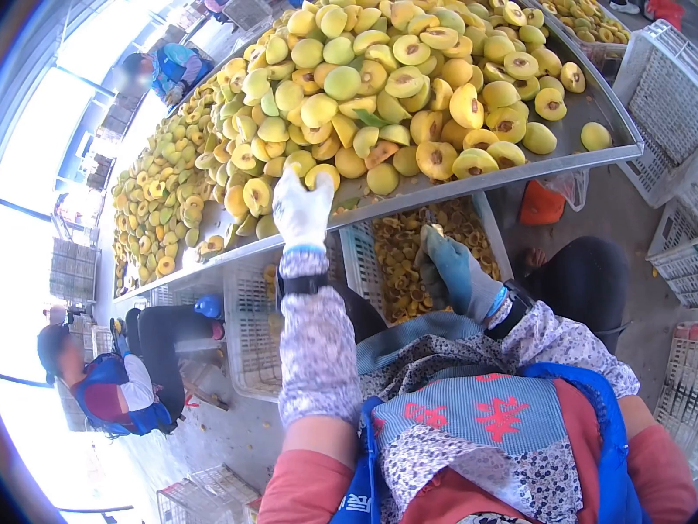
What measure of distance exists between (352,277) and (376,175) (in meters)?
0.244

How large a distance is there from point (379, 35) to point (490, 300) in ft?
1.501

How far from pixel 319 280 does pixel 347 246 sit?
270 mm

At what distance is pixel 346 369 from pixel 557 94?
54.9 cm

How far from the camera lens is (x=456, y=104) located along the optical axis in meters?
0.327

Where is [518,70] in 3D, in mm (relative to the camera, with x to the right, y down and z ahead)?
(281, -329, 302)

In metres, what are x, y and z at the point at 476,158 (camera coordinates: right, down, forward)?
(0.180, -0.149, 0.333)

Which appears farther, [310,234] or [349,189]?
[349,189]

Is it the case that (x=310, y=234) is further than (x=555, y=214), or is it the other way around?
(x=555, y=214)

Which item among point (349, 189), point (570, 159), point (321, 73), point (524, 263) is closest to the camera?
point (570, 159)

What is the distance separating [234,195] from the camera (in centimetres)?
53.3

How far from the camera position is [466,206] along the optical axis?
0.607m

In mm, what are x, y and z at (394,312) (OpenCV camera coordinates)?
(113, 127, 659)

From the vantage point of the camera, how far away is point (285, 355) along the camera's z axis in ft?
1.046

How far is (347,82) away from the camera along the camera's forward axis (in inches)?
14.91

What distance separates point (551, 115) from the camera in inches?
12.08

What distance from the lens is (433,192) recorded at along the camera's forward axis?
0.368 metres

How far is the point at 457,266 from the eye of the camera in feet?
1.016

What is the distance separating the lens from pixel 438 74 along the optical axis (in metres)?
0.367

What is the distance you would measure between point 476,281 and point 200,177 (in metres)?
0.841

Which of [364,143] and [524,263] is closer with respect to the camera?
[364,143]

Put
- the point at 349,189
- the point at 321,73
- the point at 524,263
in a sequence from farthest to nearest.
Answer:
the point at 524,263, the point at 349,189, the point at 321,73

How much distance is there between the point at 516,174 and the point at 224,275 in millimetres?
836
